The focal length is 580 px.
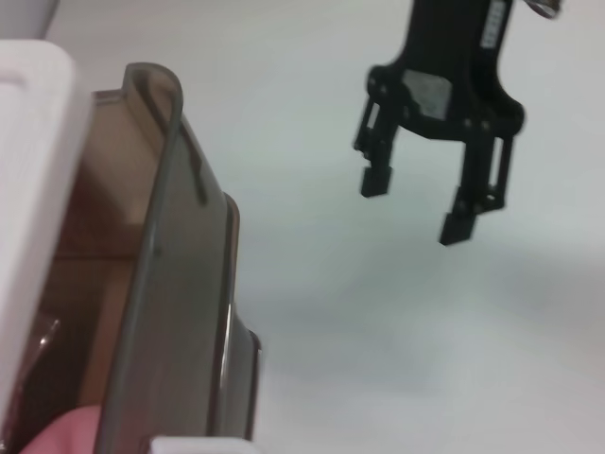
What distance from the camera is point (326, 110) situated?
0.511m

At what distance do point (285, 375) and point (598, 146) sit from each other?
0.928 ft

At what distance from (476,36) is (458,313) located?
0.187 metres

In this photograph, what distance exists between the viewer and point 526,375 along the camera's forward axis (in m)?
0.377

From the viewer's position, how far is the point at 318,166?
0.479 meters

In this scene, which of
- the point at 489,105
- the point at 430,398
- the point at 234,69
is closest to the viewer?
the point at 489,105

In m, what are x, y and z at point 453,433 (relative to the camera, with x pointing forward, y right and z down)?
(0.370, 0.096, 0.127)

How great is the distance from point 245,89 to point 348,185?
14.7 centimetres

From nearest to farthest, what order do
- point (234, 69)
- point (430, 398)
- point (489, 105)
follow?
point (489, 105) < point (430, 398) < point (234, 69)

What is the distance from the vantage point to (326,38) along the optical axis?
1.791ft

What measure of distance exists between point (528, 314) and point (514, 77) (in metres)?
0.195

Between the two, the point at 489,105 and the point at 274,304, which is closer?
the point at 489,105

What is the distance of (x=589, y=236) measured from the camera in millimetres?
404

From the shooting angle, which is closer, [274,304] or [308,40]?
[274,304]

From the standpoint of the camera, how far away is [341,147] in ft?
1.598

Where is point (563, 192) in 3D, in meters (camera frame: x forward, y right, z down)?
(0.419, 0.188, -0.029)

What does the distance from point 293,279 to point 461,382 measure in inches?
5.41

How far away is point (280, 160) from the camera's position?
0.489 metres

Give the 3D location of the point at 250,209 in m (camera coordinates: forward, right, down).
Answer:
(0.470, -0.042, -0.019)

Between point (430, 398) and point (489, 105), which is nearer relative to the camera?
point (489, 105)

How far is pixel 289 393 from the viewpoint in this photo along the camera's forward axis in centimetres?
39.8

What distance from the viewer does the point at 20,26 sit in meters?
0.653

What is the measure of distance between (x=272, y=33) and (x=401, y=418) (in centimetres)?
37.1
